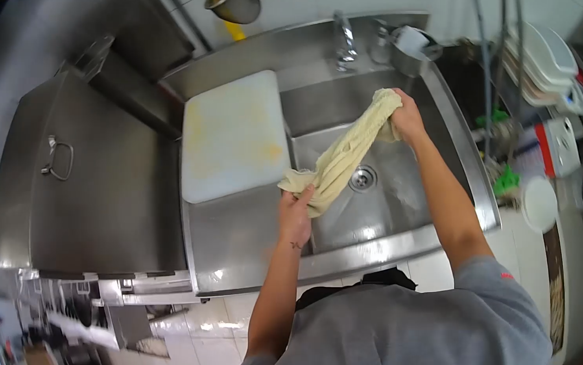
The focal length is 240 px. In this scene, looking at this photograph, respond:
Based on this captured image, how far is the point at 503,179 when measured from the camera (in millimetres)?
755

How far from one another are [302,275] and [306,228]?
18.4 cm

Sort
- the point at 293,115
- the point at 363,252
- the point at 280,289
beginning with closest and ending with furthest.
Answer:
1. the point at 280,289
2. the point at 363,252
3. the point at 293,115

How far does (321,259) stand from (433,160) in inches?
13.53

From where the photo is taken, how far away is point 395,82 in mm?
880

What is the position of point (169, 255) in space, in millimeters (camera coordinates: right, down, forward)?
(-410, 232, 702)

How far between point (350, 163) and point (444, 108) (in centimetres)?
40.3

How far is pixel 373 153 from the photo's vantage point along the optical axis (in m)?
0.91

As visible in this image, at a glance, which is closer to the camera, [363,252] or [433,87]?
[363,252]

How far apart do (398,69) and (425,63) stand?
0.10 m

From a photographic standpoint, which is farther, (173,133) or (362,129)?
(173,133)

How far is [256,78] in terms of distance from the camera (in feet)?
2.40

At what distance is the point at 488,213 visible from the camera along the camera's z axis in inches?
19.10

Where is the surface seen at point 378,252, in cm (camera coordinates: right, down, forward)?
(21.0, 17.2, 54.3)

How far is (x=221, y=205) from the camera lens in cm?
74.6

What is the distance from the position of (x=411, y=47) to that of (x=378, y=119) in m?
0.38

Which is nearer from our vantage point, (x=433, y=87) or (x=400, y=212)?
(x=433, y=87)

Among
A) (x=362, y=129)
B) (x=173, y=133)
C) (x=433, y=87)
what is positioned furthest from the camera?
(x=173, y=133)

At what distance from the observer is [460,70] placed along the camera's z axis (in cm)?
94.9

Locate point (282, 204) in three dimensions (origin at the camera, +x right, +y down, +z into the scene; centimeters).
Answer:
(-1.8, 4.3, 47.4)

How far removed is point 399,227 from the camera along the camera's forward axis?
2.702 ft

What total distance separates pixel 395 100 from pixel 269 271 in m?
0.43

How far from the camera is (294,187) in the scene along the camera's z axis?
19.55 inches
